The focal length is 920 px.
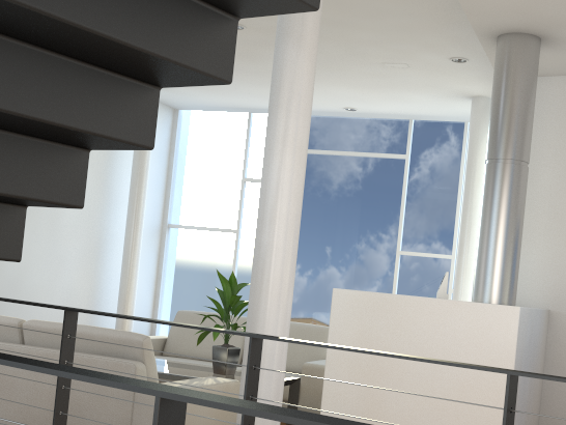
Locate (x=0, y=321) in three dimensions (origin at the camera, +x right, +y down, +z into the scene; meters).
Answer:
(-1.28, 0.50, 4.23)

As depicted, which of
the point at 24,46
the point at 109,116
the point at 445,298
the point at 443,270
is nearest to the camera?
the point at 24,46

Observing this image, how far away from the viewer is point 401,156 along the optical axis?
8213 millimetres

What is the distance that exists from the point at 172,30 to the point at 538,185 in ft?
11.8

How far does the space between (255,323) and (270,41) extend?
3.41 metres

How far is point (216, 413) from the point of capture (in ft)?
14.0

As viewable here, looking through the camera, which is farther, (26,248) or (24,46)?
(26,248)

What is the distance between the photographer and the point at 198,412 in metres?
4.10

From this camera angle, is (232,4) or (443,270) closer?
(232,4)

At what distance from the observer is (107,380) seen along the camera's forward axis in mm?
1094

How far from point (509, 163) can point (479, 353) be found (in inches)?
53.8

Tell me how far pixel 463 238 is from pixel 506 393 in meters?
5.12

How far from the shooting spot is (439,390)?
3511 mm

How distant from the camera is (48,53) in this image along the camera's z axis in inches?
86.1

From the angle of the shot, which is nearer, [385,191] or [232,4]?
[232,4]

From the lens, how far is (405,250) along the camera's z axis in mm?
8139

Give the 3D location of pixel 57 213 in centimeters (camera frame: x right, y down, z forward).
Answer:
(-176, 1, 731)

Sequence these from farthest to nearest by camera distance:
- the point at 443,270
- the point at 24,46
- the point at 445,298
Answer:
the point at 443,270
the point at 445,298
the point at 24,46

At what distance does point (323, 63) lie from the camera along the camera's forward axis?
21.4ft

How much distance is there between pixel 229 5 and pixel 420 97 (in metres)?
5.19

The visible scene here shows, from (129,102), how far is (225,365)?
3.04 m

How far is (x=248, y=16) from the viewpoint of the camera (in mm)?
2317

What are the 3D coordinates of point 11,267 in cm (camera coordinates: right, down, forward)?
(-198, 41, 681)
